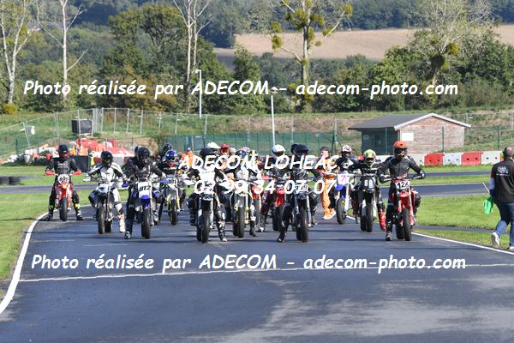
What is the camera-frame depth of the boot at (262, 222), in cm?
7460.0
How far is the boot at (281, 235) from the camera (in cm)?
6550.0
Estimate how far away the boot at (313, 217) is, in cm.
6750.0
